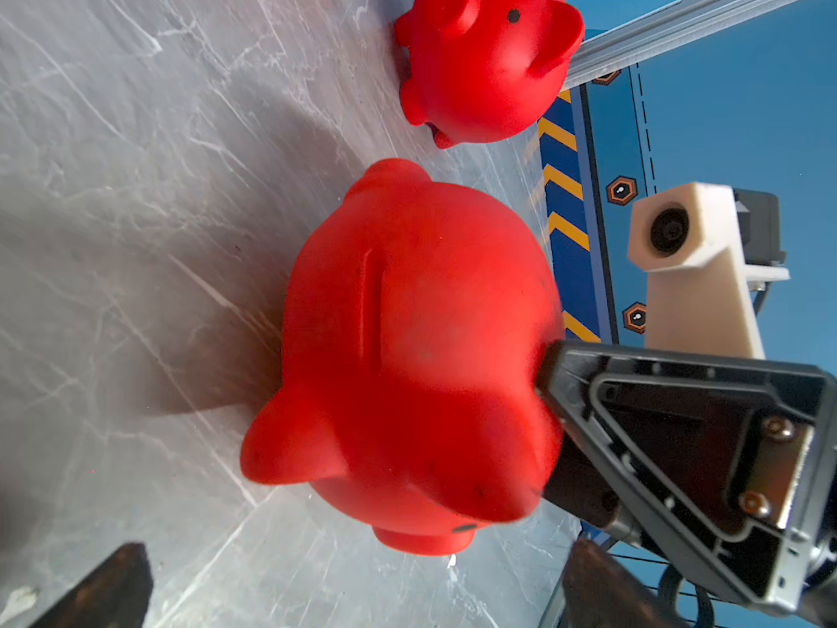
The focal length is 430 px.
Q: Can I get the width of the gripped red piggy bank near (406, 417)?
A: 8.9 cm.
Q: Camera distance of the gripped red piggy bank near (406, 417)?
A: 11.9 cm.
